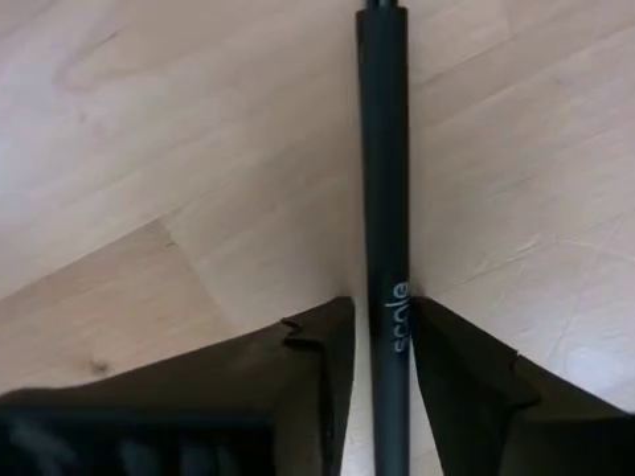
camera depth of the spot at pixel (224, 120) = 84 millimeters
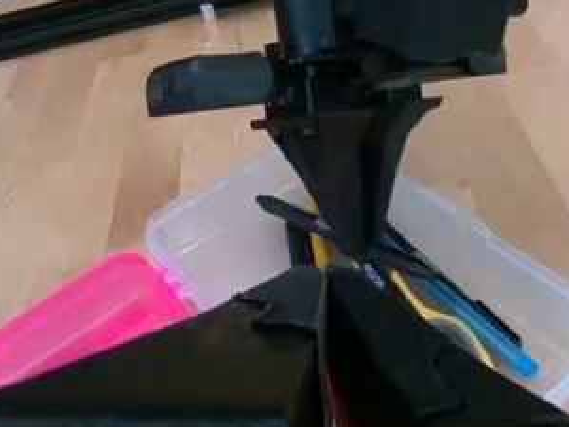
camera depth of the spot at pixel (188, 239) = 367 millimeters
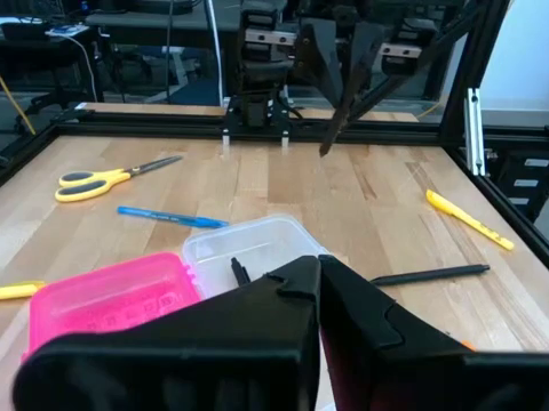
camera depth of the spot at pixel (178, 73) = 2251 millimeters
